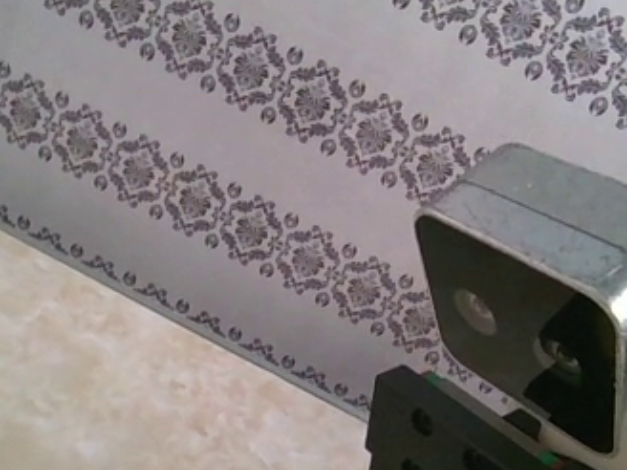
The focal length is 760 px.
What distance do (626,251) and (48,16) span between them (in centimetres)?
67.0

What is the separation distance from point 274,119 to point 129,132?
0.138 m

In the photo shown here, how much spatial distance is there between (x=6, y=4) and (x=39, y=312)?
29.0cm

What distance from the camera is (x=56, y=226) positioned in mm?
749

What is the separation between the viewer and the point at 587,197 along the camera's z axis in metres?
0.116

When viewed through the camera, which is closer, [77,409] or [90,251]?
[77,409]

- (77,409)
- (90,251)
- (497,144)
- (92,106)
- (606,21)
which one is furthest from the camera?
(90,251)

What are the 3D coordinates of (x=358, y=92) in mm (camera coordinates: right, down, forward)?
(38, -118, 655)

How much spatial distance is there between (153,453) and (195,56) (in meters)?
0.347

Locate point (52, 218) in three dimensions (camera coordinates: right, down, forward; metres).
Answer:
(-0.258, -0.015, 0.747)

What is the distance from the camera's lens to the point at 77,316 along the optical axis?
0.598m

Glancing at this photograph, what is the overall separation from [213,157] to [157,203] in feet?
0.242

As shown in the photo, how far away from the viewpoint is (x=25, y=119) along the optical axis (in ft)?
2.360

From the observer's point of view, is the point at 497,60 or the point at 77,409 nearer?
the point at 77,409

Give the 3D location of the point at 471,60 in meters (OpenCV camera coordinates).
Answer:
(0.127, -0.140, 0.631)

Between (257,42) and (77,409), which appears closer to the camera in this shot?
(77,409)

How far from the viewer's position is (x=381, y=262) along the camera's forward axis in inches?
27.48

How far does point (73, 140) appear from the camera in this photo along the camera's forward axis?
2.352ft

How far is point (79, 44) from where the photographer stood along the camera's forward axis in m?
0.688

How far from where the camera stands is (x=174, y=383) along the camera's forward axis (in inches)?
22.86

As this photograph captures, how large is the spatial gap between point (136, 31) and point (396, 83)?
23.0 cm

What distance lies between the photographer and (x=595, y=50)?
61.1cm

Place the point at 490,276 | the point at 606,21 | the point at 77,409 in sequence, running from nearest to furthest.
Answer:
the point at 490,276
the point at 77,409
the point at 606,21
